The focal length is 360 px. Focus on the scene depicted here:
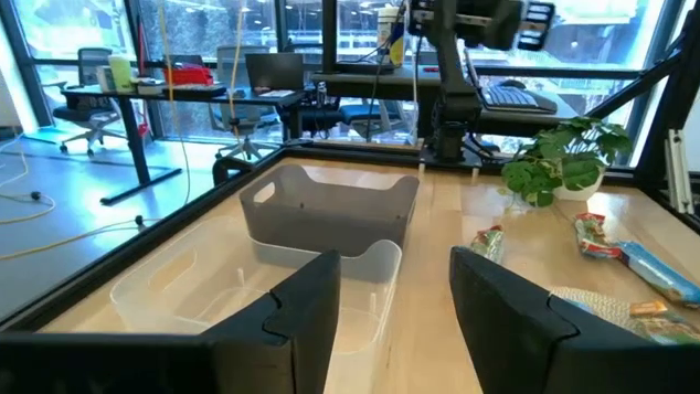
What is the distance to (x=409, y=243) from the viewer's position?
47.6 cm

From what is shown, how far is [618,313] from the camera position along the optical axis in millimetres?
342

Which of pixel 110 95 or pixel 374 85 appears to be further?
pixel 110 95

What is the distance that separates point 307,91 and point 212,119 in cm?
146.0

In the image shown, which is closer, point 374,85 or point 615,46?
point 374,85

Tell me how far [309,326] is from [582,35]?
3830 millimetres

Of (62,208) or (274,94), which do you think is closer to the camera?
(274,94)

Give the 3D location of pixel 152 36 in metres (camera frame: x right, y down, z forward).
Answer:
(-1.854, -1.506, 3.365)

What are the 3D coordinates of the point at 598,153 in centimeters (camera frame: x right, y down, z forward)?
(39.7, -6.8, 56.2)

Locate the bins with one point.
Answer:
[327, 208]

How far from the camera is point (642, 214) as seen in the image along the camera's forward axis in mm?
562

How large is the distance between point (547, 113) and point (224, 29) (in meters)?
3.222

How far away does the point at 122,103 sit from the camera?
2651 mm

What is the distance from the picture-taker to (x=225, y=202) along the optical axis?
580 millimetres

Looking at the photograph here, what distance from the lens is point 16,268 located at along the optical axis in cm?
185.9

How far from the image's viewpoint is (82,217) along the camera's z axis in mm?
2387

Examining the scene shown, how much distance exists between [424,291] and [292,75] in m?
2.208

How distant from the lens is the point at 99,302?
1.169 ft
